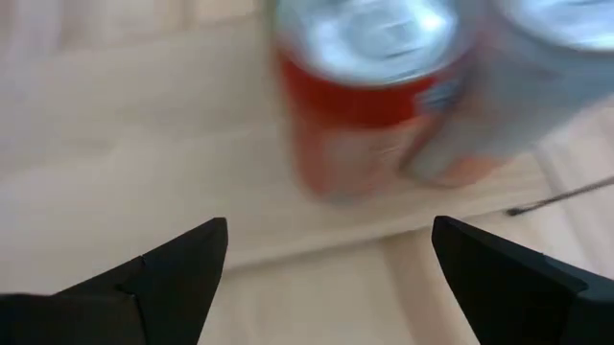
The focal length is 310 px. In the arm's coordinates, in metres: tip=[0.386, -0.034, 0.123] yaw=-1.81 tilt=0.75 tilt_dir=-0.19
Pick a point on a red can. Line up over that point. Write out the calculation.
Red can: pixel (371, 54)
Going straight down, the gripper lands at: (327, 267)
Error right in the image ≈ 0.011 m
Error up in the image ≈ 0.046 m
Image right, in the arm's axes = (cos(yaw), sin(yaw)) = (cos(-1.81), sin(-1.81)) = (-0.237, -0.972)
Image up, in the arm's axes = (-sin(yaw), cos(yaw)) = (0.972, -0.237)
Move = error right · image right + error up · image up = 0.011 · (-0.237, -0.972) + 0.046 · (0.972, -0.237) = (0.042, -0.022) m
New position = tip + move = (0.386, -0.034) + (0.042, -0.022) = (0.428, -0.056) m
Length of the move = √(0.042² + (-0.022)²) = 0.047 m
Lined up to begin with (within 0.02 m)? 0.047 ≥ 0.02, so no
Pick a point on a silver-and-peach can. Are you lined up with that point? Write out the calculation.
Silver-and-peach can: pixel (544, 71)
Going straight down, the gripper lands at: (327, 267)
Error right in the image ≈ 0.069 m
Error up in the image ≈ 0.046 m
Image right, in the arm's axes = (cos(yaw), sin(yaw)) = (cos(-1.81), sin(-1.81)) = (-0.237, -0.972)
Image up, in the arm's axes = (-sin(yaw), cos(yaw)) = (0.972, -0.237)
Move = error right · image right + error up · image up = 0.069 · (-0.237, -0.972) + 0.046 · (0.972, -0.237) = (0.028, -0.078) m
New position = tip + move = (0.386, -0.034) + (0.028, -0.078) = (0.414, -0.112) m
Length of the move = √(0.028² + (-0.078)²) = 0.083 m
Lined up (within 0.02 m)? 0.083 ≥ 0.02, so no
